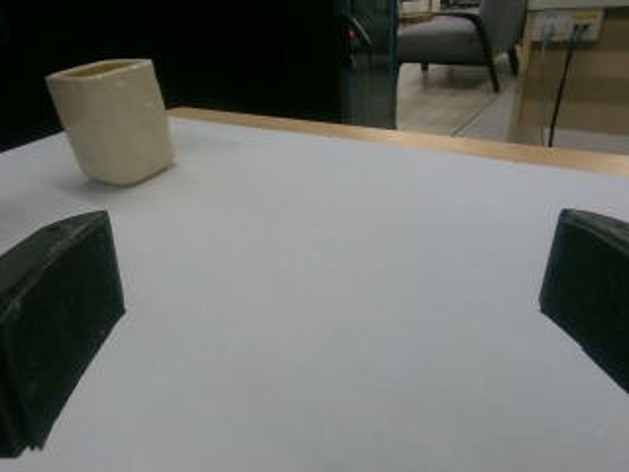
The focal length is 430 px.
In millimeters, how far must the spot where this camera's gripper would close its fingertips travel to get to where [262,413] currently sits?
112

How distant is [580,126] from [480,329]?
1.45m

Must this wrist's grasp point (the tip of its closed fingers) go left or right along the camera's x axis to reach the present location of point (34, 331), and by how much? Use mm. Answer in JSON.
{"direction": "left", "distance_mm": 47}

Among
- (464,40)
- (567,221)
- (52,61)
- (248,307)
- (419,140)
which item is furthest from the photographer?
(464,40)

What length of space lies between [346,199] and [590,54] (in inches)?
51.83

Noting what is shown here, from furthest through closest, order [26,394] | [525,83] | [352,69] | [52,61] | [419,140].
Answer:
[352,69], [525,83], [52,61], [419,140], [26,394]

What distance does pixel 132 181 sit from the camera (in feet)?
1.38

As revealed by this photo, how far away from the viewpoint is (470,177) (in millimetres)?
373

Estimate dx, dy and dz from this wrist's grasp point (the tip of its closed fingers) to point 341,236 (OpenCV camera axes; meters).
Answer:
(0.014, -0.006, 0.200)

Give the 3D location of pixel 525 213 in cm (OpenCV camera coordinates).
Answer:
(15.3, -1.6, 31.4)

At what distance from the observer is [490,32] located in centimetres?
306.5

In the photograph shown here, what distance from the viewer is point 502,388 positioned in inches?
7.54

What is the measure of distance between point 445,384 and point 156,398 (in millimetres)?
136

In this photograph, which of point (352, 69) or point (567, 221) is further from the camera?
point (352, 69)

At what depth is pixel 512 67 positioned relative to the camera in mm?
3569

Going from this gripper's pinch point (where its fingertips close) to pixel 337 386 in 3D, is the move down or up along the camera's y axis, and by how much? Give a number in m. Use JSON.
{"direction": "down", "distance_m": 0.064}

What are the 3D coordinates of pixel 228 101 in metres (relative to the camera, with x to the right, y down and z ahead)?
(-0.302, -0.474, 1.492)

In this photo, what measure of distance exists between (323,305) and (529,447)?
0.12m

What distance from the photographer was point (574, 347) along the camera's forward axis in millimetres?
206

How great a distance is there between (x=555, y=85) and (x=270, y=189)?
1343 mm

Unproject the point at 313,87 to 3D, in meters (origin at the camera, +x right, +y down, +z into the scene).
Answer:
(-0.005, -0.550, 1.582)

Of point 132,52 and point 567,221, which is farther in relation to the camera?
point 132,52

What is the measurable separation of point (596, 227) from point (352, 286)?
188 mm

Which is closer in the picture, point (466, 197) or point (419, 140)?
point (466, 197)

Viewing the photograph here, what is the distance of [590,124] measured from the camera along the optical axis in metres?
1.37

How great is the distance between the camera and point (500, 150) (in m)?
0.47

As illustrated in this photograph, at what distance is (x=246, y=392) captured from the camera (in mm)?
202
